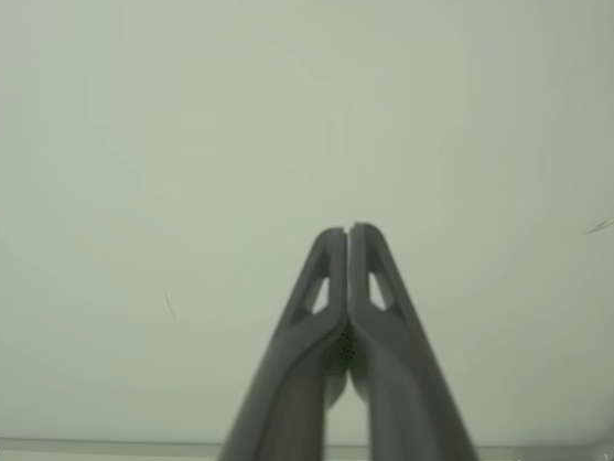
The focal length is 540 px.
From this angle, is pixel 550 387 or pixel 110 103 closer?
pixel 110 103

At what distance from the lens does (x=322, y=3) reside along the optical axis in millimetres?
676

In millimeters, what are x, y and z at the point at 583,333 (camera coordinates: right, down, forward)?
(447, 167, 857)

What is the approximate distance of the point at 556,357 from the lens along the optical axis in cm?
87.7

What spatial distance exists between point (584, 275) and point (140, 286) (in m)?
0.676

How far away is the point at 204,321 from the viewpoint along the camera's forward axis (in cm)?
85.6

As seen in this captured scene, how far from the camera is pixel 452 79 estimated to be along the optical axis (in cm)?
71.1

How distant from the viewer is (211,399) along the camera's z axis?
91.9cm

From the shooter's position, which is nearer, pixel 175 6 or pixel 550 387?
pixel 175 6

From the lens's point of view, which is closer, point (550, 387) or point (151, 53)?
point (151, 53)

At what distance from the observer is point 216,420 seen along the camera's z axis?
0.935 m

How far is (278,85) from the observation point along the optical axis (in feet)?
2.345

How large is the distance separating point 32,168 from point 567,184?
738 millimetres

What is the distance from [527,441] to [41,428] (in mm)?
865

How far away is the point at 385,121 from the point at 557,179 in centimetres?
25.9

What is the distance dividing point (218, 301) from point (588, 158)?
1.876 ft

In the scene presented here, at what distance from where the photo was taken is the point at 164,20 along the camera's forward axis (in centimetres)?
68.4

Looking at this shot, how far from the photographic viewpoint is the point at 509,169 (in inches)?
29.78

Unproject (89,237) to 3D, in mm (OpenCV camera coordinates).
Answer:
(-312, 12, 800)

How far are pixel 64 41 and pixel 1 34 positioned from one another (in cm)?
7.5

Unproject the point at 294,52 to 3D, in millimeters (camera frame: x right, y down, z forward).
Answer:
(-14, -220, 698)
